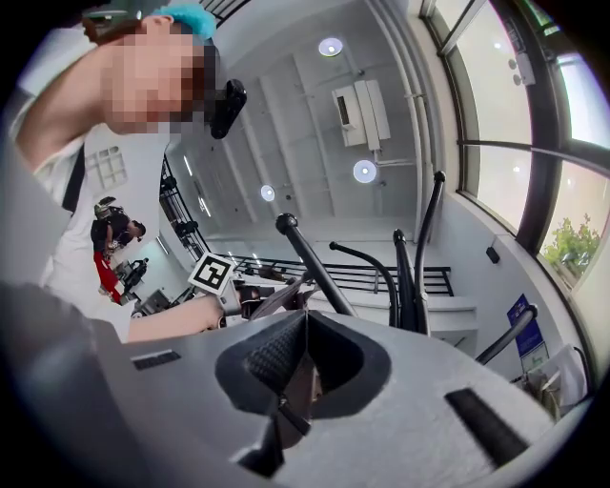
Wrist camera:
Question: I want to know how far the spot at [282, 296] is from the spot at [423, 307]. Answer in m. Roughly is fine.
Answer: 0.2 meters

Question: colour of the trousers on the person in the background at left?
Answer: red

Question: Depth reading at the spot at [411, 133] in m? Roughly is fine.
Answer: 2.5 meters

Question: Depth of the spot at [222, 159] minus depth of the spot at [282, 296] in m? Roughly is fine.
Answer: 5.1 meters

Question: How far does the spot at [397, 212] lie from the point of view of this shot in m? Roughly is fine.
Answer: 3.7 meters

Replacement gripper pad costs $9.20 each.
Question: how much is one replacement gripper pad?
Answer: $9.20

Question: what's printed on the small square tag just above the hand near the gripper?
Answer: black and white fiducial-style marker

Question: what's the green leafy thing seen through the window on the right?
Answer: a plant or bush

